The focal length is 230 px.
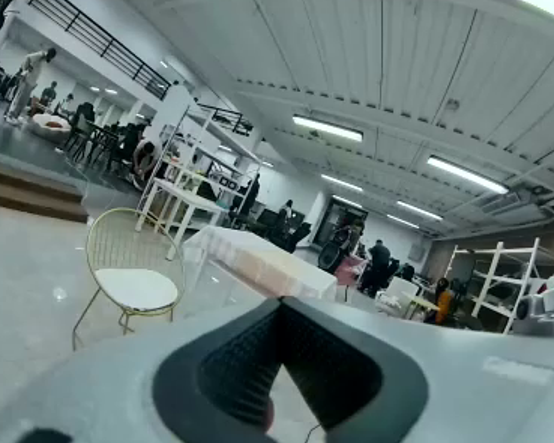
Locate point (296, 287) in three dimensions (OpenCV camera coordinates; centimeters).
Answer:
(9.8, 33.5, 114.2)

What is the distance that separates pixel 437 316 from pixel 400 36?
398.9 cm

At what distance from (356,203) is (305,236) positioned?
159.4 centimetres

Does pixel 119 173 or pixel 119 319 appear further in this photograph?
pixel 119 173

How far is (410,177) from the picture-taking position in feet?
14.100

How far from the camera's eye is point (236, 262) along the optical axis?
4.240ft

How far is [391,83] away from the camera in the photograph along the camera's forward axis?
7.006 ft

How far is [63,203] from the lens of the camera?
6.234 ft

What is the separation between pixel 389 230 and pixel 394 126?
3712 mm

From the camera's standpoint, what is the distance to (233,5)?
1.793m

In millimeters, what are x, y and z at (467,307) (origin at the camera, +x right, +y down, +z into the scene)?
(3414, 1646, 3366)

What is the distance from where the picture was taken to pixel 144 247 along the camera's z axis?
239.6 cm

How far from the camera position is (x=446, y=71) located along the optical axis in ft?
5.203

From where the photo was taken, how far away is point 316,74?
8.402ft

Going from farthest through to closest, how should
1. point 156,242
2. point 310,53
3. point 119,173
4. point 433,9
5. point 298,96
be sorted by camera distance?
point 119,173
point 298,96
point 156,242
point 310,53
point 433,9

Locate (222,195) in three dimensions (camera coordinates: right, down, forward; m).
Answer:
(-1.200, -0.556, 4.936)

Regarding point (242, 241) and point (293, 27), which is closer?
point (242, 241)

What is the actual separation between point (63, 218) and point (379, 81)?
147.87 inches

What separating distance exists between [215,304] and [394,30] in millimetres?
2990

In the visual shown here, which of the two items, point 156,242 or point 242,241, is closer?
point 242,241

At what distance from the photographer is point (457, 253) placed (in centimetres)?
469.3

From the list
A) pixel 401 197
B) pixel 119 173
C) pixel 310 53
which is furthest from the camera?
pixel 401 197

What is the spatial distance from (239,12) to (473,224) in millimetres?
6759
